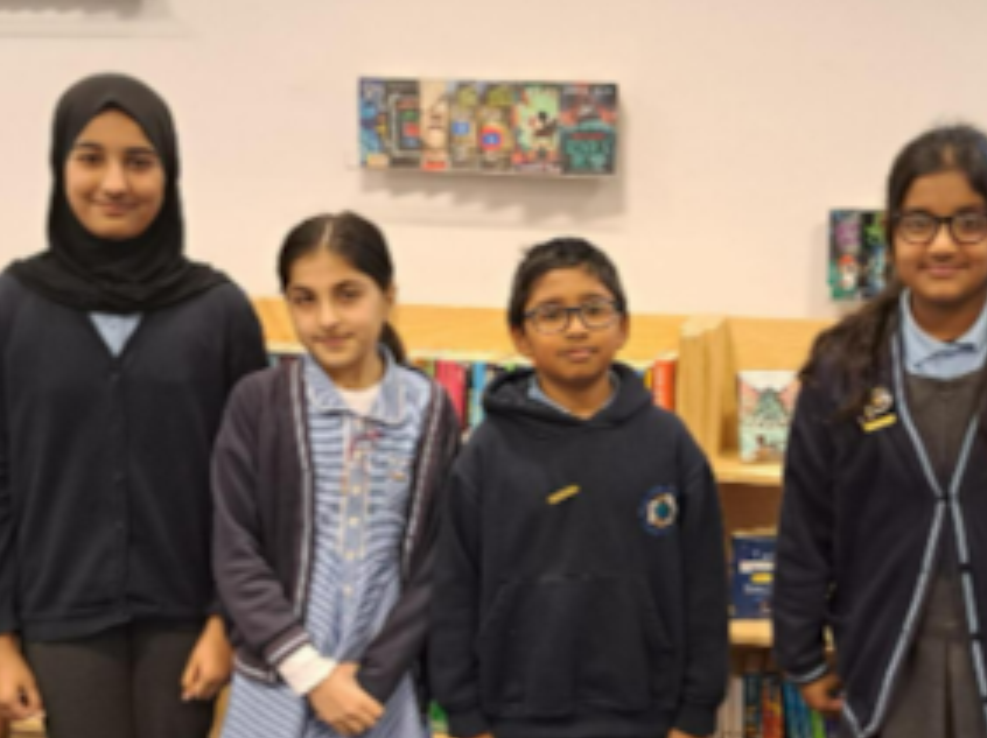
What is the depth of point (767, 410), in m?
2.766
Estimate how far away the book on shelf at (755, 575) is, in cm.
277.9
